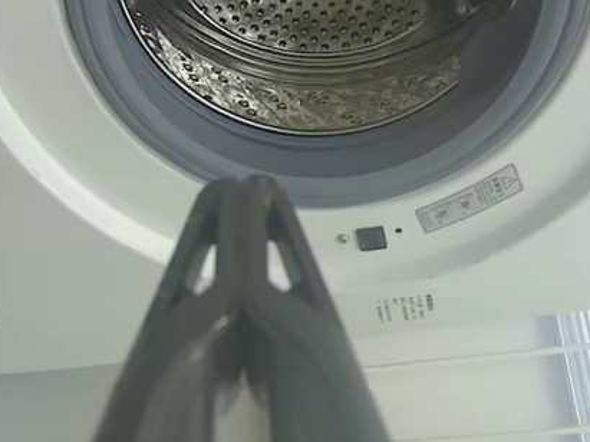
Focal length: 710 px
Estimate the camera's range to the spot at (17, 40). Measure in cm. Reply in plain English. That's 47.4 cm.
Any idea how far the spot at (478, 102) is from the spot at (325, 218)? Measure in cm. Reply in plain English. Approximately 14.9 cm.
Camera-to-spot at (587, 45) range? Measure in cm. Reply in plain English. Depth: 45.6 cm.
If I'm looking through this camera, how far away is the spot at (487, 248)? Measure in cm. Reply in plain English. Somewhere near 56.2 cm.
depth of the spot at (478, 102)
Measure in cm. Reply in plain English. I'd say 49.5 cm.
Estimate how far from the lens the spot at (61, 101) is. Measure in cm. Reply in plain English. Its depth is about 50.4 cm.
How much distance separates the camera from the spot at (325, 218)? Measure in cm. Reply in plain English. About 56.0 cm.
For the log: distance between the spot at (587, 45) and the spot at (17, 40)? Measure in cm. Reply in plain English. Roughly 38.7 cm in a straight line.
